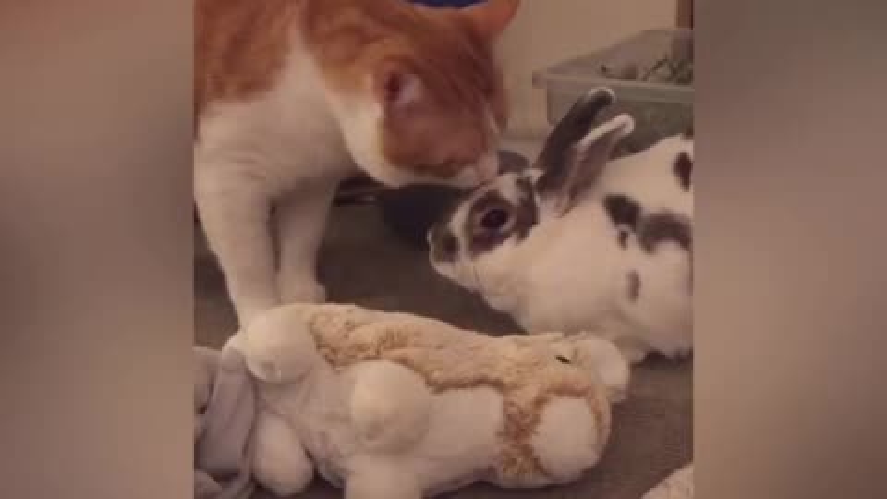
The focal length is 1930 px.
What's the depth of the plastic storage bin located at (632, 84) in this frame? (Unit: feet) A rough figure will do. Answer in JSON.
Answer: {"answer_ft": 8}
